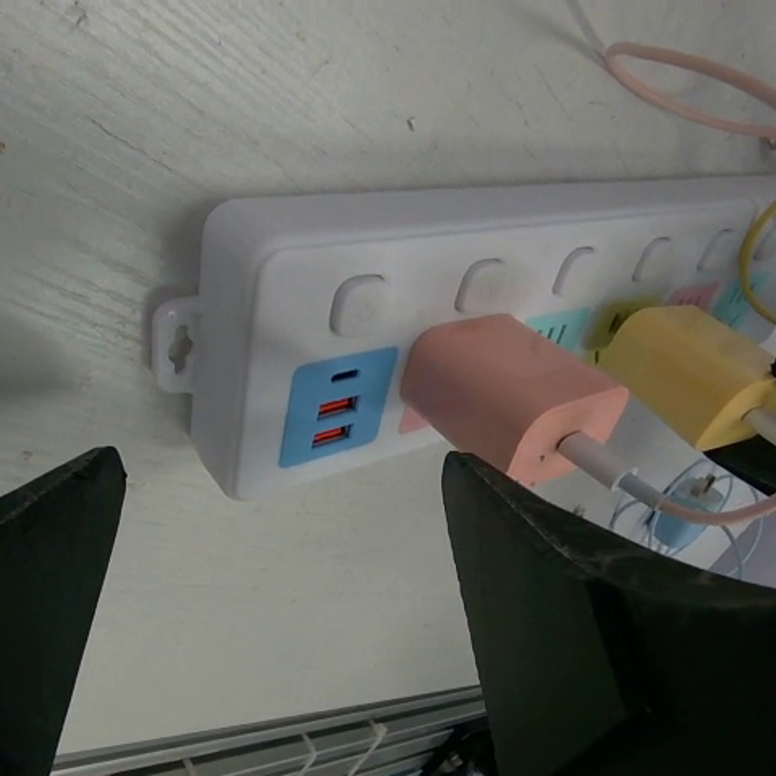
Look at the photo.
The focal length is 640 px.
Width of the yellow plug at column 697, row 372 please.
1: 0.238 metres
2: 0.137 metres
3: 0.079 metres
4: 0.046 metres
4
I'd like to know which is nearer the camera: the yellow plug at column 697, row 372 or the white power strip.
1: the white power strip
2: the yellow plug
1
